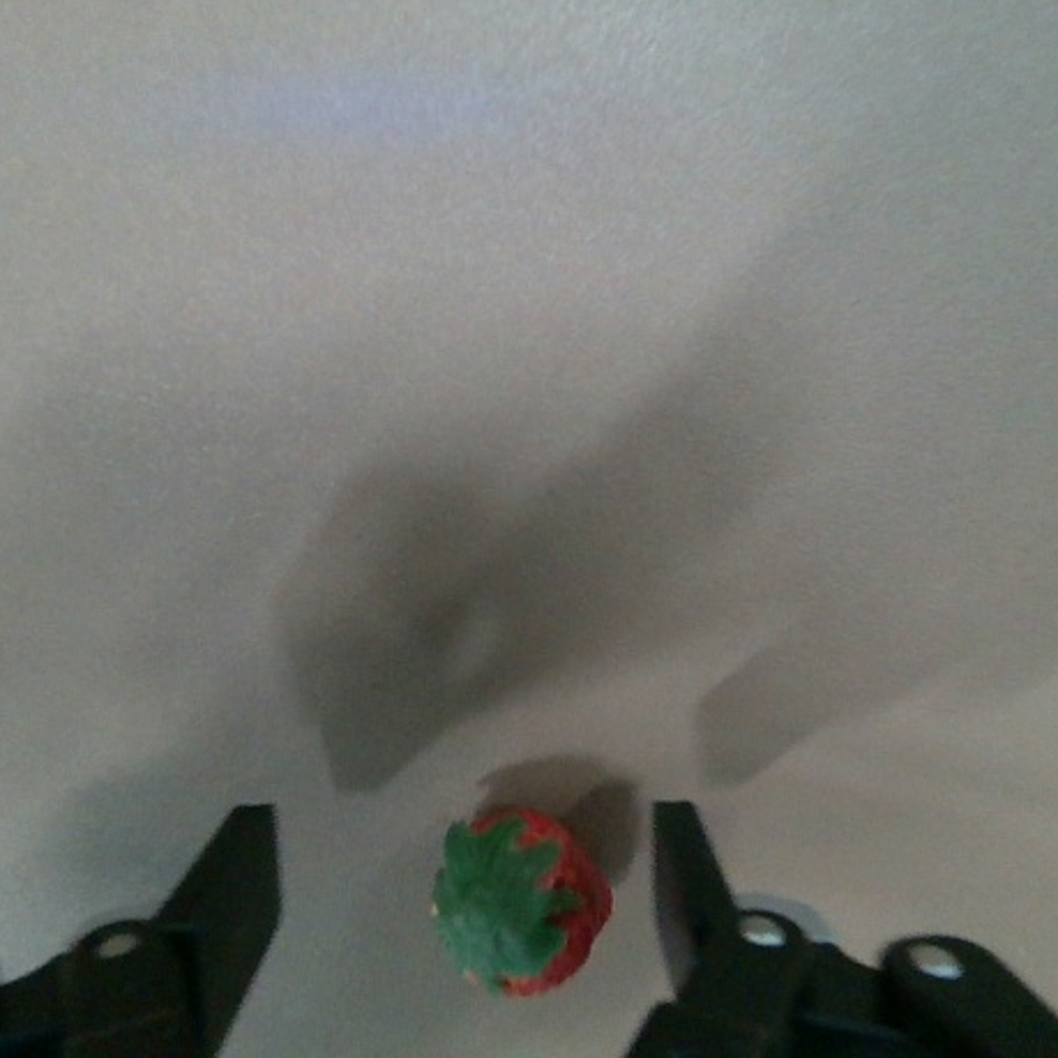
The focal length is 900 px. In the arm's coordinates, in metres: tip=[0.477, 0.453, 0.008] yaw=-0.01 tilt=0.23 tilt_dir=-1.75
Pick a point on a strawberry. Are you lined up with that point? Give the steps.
Strawberry: at (522, 897)
Going straight down, the gripper lands at: (465, 833)
Offset right in the image ≈ 0.011 m
Offset up in the image ≈ 0.001 m
Image right, in the arm's axes = (cos(yaw), sin(yaw)) = (cos(-0.01), sin(-0.01)) = (1.000, -0.010)
Image up, in the arm's axes = (-sin(yaw), cos(yaw)) = (0.010, 1.000)
Move = offset right × image right + offset up × image up = 0.011 × (1.000, -0.010) + 0.001 × (0.010, 1.000) = (0.011, 0.001) m
Goal = tip + move = (0.477, 0.453) + (0.011, 0.001) = (0.488, 0.454) m
Length of the move = √(0.011² + 0.001²) = 0.011 m
Lined up (within 0.02 m)? 0.011 < 0.02, so yes
